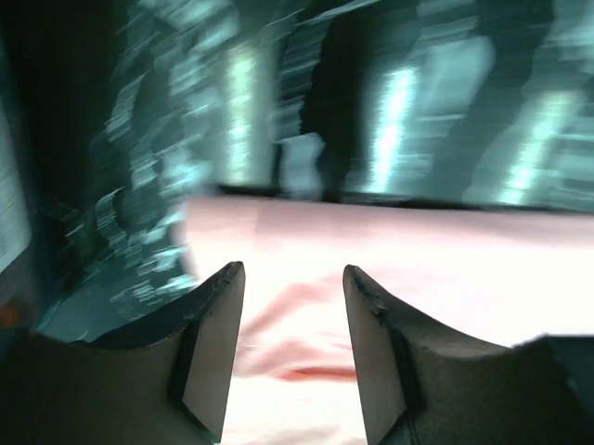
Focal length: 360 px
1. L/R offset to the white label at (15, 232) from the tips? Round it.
12 cm left, roughly.
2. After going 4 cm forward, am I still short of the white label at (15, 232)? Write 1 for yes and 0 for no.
0
